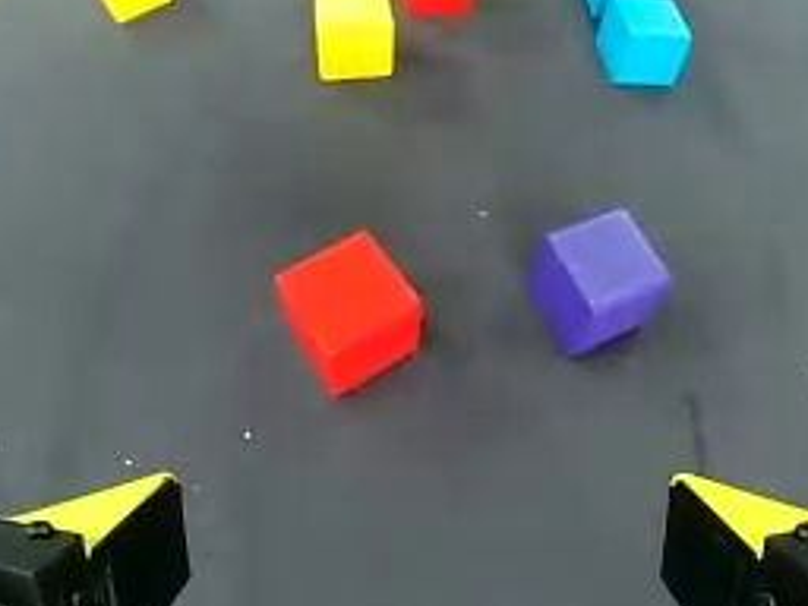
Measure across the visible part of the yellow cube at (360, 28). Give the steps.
Real span ≈ 2.9 cm
Endpoints: (318, 31), (394, 27)
Apparent span = √((394 - 318)² + (31 - 27)²) = 76 px
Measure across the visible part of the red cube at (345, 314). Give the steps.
Real span ≈ 3.2 cm
Endpoints: (301, 340), (405, 279)
Apparent span = √((405 - 301)² + (340 - 279)²) = 121 px
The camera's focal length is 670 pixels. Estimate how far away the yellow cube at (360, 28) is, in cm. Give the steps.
Depth = focal length × real span / apparent span = 670 × 2.9 / 76 = 25.6 cm
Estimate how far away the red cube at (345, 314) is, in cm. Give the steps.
Depth = focal length × real span / apparent span = 670 × 3.2 / 121 = 17.7 cm
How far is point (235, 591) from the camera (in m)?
0.16
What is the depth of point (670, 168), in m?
0.25
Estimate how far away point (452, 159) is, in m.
0.25
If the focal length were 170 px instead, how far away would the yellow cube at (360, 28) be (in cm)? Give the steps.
Depth = focal length × real span / apparent span = 170 × 2.9 / 76 = 6.5 cm
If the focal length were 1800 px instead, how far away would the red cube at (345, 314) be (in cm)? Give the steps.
Depth = focal length × real span / apparent span = 1800 × 3.2 / 121 = 47.6 cm
